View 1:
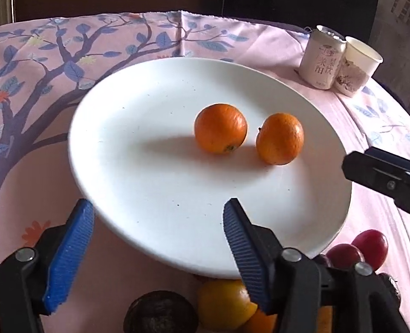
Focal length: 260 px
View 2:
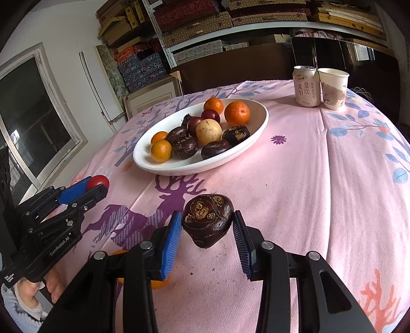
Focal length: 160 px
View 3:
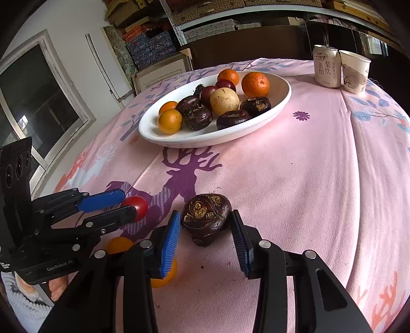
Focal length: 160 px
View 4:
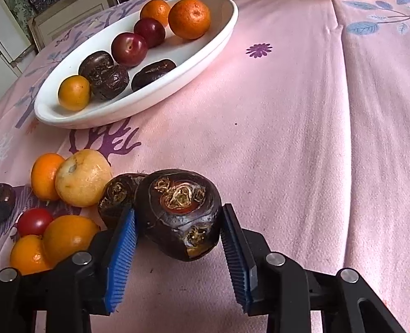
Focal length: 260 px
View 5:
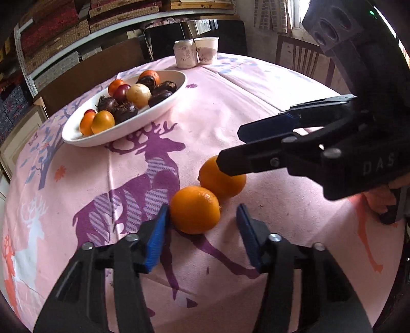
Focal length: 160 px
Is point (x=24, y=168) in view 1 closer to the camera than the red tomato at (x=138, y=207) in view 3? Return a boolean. False
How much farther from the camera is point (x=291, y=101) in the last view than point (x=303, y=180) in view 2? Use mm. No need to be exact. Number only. 67
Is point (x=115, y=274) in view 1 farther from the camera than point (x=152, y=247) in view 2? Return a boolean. True
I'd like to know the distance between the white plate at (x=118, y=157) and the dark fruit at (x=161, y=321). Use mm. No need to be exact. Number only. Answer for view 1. 138
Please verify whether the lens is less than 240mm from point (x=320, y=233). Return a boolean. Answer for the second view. True
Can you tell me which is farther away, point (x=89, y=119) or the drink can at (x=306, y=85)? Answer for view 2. point (x=89, y=119)
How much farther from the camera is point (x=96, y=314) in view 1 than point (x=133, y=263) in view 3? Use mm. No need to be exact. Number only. 76
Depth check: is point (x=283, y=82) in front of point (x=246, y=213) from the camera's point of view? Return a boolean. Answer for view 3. False
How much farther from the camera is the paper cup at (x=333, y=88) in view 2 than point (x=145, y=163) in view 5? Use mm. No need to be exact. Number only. 46
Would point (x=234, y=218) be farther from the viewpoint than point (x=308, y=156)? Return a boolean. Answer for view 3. False
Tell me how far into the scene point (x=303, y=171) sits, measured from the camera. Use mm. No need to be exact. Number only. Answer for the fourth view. 136
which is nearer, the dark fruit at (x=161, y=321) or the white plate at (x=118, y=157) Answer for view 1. dark fruit
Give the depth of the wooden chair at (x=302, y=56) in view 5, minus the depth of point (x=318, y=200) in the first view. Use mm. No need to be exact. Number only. 340
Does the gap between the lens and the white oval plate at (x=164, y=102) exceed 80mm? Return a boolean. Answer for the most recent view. True
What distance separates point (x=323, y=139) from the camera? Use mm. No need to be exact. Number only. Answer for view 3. 144
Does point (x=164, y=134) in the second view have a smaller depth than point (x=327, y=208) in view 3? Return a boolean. False
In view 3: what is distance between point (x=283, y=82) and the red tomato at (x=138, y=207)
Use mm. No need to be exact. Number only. 269
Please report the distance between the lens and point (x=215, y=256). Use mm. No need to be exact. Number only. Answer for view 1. 164
